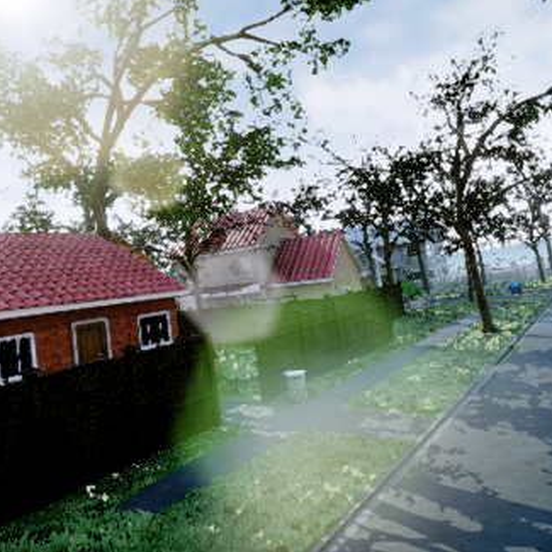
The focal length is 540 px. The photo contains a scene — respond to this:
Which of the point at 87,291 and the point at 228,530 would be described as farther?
the point at 87,291

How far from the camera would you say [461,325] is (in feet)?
108

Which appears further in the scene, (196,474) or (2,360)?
(2,360)

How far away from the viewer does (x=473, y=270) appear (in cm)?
2966

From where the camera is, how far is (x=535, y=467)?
11.2 m

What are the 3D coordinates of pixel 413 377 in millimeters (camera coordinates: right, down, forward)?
(4374, 3315, 19679)

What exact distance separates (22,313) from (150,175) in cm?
1311

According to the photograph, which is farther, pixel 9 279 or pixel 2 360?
pixel 9 279

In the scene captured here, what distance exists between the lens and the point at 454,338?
27.4m

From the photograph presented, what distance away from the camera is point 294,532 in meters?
8.78

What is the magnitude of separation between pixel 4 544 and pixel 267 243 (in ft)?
117

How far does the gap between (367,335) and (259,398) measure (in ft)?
28.4

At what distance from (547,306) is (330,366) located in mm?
23466

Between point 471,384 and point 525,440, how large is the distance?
5.60m

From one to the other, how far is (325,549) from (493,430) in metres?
6.51

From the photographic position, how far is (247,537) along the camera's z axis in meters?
8.83

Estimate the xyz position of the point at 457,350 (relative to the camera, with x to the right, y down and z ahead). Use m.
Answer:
(7.20, 2.95, 24.47)

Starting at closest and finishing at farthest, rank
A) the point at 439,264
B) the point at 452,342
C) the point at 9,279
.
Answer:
the point at 9,279
the point at 452,342
the point at 439,264

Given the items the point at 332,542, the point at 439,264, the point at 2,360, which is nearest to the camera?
the point at 332,542

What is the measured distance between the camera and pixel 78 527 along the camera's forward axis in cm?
896

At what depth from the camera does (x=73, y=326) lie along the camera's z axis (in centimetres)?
1864

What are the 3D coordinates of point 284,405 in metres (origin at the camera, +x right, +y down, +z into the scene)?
(0.09, 3.83, 17.11)

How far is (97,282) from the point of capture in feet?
66.0
